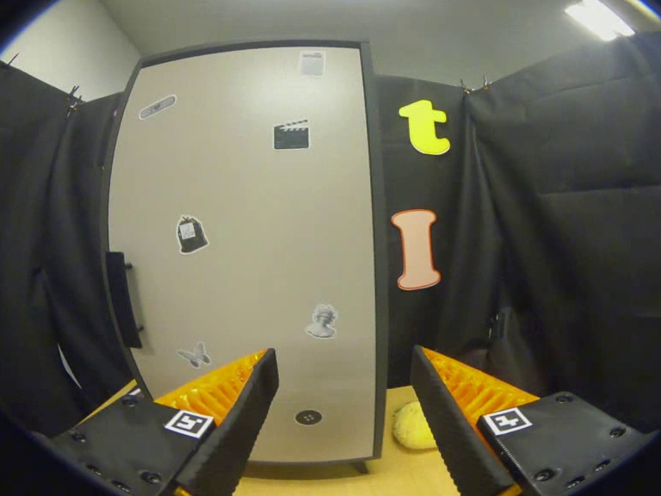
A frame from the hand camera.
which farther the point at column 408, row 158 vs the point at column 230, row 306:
The point at column 408, row 158.
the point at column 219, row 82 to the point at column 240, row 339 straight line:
41 cm.
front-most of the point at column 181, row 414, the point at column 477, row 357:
The point at column 181, row 414.
